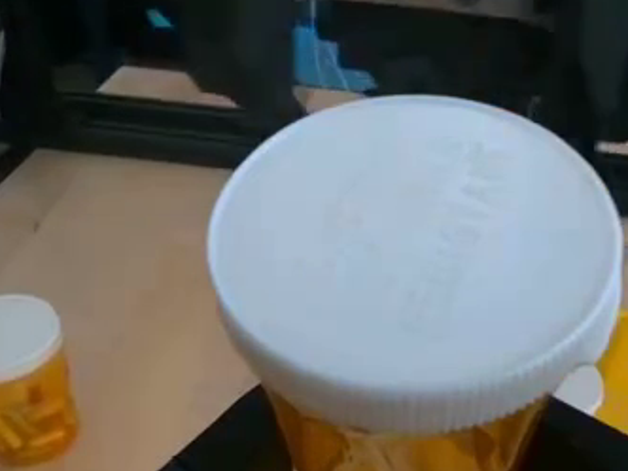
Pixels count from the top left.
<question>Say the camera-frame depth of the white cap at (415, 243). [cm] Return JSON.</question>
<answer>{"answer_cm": 6.6}</answer>
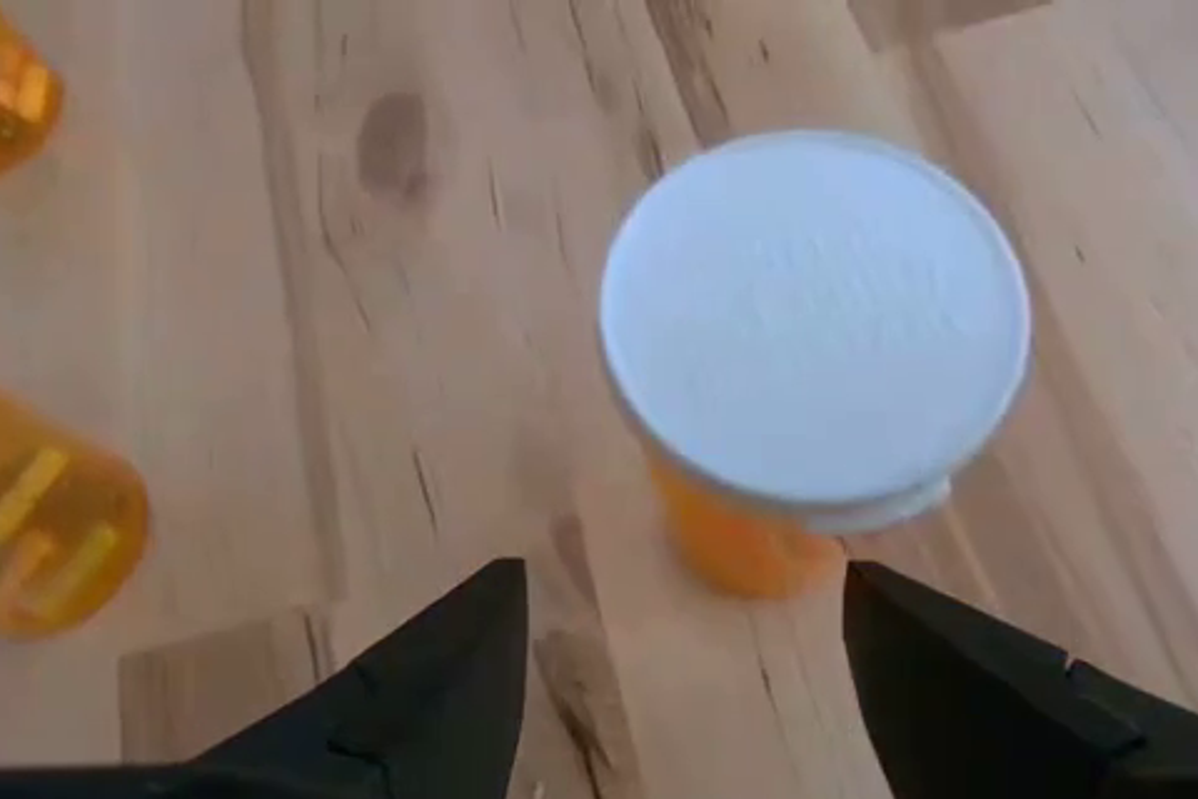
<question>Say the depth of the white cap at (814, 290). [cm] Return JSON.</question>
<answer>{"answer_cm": 8.6}</answer>
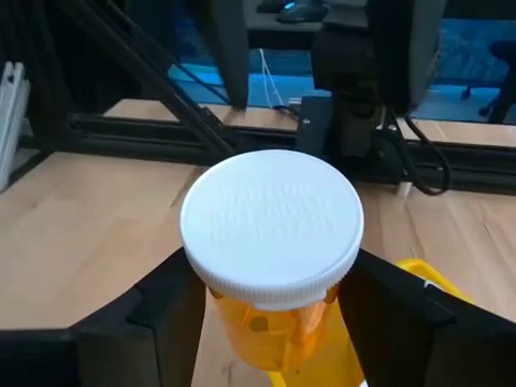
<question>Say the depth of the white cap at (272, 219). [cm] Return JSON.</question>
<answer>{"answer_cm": 8.1}</answer>
